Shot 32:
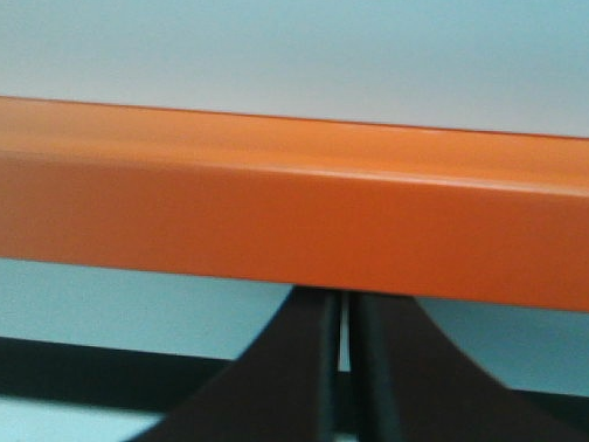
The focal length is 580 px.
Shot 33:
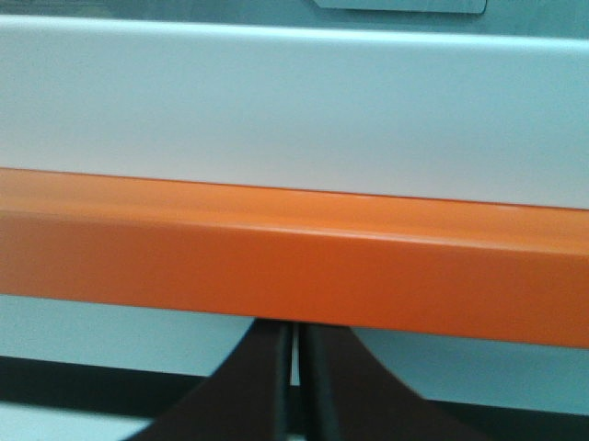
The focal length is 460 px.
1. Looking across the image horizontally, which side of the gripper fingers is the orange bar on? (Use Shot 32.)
right
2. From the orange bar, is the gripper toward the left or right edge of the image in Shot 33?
left
